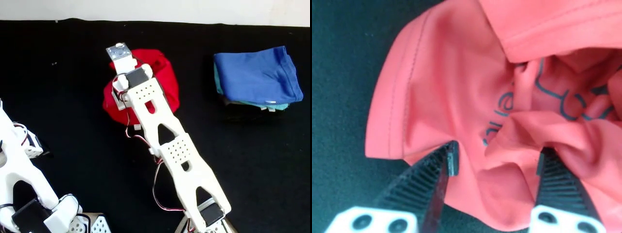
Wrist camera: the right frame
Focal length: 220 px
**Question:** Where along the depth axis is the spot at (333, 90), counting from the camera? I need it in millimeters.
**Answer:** Maybe 155mm.

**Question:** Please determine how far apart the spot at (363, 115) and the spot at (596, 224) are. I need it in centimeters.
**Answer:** Around 15.3cm.

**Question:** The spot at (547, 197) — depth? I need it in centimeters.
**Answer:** Roughly 8.6cm from the viewpoint.

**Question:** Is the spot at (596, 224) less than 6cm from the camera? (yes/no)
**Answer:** no

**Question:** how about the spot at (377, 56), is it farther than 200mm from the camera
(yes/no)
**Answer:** no

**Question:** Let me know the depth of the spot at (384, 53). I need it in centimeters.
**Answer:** Roughly 15.1cm.

